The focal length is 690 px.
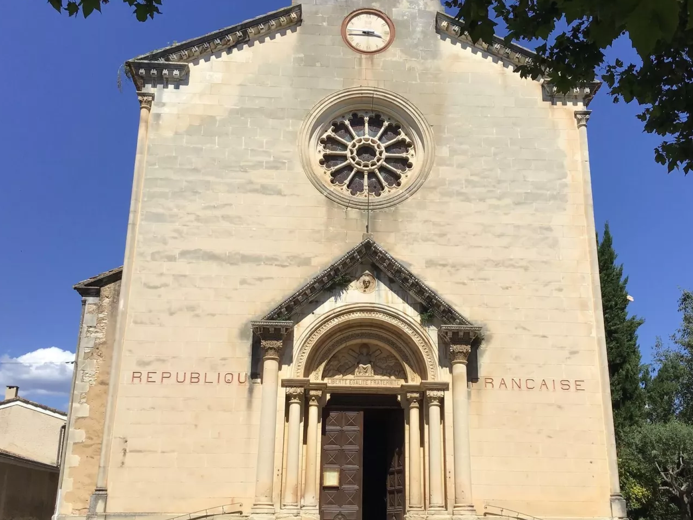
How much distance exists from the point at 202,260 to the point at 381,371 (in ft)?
16.7

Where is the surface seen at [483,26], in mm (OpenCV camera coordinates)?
(1419, -2416, 7029)

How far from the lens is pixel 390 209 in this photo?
686 inches

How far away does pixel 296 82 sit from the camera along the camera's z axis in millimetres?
18240

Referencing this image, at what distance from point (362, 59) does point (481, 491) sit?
449 inches

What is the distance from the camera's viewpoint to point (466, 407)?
1533 cm

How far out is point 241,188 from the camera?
17.4m

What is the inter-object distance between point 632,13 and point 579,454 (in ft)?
46.3

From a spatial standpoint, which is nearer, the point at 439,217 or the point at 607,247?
the point at 439,217

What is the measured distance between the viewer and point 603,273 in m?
26.8

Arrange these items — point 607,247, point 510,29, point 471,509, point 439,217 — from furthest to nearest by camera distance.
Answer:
point 607,247
point 439,217
point 471,509
point 510,29

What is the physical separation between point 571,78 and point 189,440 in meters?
11.5

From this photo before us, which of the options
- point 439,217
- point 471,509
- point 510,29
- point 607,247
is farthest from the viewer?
point 607,247

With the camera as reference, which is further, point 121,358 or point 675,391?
point 675,391

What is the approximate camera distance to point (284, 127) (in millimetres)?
17897

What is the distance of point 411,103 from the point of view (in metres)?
18.3

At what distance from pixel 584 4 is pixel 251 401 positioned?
12849 millimetres

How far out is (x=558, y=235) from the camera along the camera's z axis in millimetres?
17219

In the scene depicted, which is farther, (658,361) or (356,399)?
(658,361)

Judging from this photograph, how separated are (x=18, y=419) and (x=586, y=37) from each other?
33.7m

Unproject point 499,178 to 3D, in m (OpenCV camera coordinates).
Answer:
(3.98, -2.12, 17.67)

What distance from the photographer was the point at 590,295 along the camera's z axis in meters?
16.7

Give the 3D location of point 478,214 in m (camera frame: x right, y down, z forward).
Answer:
(3.37, -1.15, 17.37)
